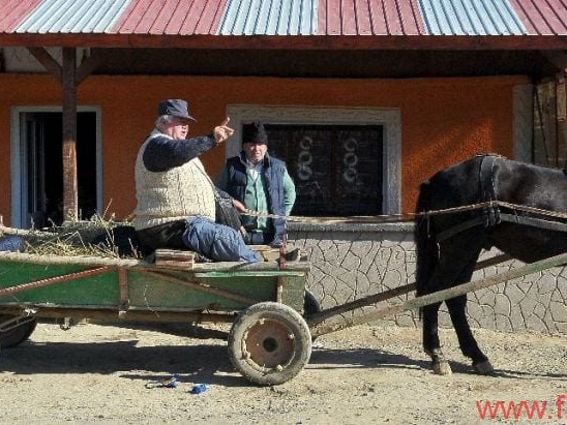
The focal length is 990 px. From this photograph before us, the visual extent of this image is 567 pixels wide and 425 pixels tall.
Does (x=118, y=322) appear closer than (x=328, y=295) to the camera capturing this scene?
Yes

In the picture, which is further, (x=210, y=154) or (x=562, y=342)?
(x=210, y=154)

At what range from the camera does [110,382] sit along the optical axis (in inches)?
255

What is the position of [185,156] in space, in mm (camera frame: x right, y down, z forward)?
(-587, -335, 5952)

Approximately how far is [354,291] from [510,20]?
9.24 ft

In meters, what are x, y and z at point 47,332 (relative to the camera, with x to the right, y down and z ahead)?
(-2.02, 1.03, 8.49)

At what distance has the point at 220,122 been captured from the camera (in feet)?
34.0

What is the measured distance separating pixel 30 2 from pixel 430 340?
5.49 m

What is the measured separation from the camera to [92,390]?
6239 mm

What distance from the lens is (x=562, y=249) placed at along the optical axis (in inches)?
258

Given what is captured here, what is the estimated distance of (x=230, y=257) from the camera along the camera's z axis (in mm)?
6113

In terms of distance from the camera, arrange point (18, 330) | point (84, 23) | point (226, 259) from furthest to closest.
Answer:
1. point (84, 23)
2. point (18, 330)
3. point (226, 259)

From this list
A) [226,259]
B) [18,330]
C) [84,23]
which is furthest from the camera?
[84,23]

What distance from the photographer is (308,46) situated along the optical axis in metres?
8.48

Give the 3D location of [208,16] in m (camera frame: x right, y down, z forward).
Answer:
(-0.69, -1.82, 9.19)

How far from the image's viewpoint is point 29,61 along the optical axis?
33.7ft

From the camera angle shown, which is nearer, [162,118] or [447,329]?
[162,118]

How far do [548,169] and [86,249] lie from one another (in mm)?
3113

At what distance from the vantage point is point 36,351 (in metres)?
7.54

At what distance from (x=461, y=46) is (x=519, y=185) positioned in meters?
2.28

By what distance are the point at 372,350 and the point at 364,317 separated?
1662 mm

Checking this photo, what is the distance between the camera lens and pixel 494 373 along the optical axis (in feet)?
22.4

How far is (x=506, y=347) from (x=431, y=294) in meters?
1.96
